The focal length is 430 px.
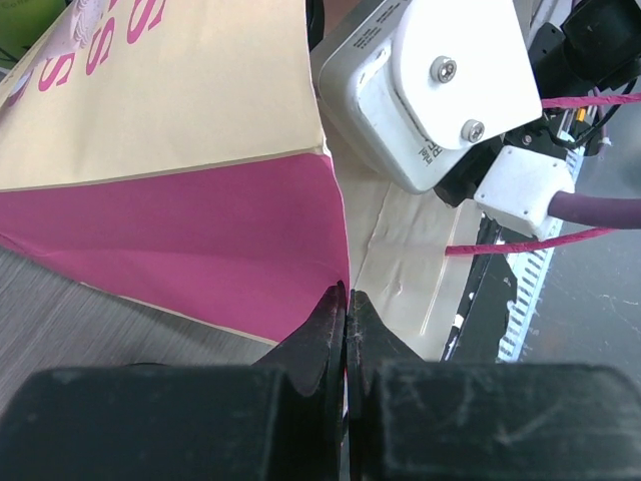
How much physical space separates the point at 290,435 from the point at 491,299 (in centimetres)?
40.3

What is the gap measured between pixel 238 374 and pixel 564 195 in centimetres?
10.0

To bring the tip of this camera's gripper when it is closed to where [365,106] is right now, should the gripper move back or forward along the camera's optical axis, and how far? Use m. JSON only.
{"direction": "back", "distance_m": 0.055}

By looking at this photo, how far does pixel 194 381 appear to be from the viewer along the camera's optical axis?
3.4 cm

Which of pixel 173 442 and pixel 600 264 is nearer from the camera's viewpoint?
pixel 173 442

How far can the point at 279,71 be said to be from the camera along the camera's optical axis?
10.7 cm

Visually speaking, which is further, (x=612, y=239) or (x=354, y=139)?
(x=612, y=239)

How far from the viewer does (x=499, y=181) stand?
0.11 m

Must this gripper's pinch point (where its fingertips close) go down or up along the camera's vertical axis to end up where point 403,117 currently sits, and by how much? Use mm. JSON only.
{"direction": "up", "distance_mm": 47}

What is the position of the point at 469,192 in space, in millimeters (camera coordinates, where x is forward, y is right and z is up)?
(121, 43, 14)

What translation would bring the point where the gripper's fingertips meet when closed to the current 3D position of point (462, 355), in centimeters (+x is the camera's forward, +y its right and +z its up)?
(23.8, 12.2, -8.6)

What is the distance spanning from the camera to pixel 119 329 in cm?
32.2

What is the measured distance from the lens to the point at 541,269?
0.44 meters

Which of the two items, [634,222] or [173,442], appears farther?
[634,222]

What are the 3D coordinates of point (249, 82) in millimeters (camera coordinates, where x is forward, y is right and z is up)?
(113, -18, 41)

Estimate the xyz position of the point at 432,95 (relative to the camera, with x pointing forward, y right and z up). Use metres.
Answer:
(0.096, 0.025, 0.033)

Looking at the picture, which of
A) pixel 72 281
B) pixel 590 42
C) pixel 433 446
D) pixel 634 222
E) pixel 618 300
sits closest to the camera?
pixel 433 446

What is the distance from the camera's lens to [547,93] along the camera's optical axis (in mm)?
460

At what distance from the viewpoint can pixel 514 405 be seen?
0.03 m

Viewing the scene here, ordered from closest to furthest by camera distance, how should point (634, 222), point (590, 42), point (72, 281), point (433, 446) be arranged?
point (433, 446) → point (634, 222) → point (72, 281) → point (590, 42)

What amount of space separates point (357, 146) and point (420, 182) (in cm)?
1.9

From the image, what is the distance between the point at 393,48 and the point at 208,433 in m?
0.08

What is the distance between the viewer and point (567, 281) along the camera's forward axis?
1.452ft

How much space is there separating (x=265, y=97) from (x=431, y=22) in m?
0.04

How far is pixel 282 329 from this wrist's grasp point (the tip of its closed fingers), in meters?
0.06

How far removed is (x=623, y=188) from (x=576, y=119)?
0.10 metres

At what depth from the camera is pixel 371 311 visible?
0.382ft
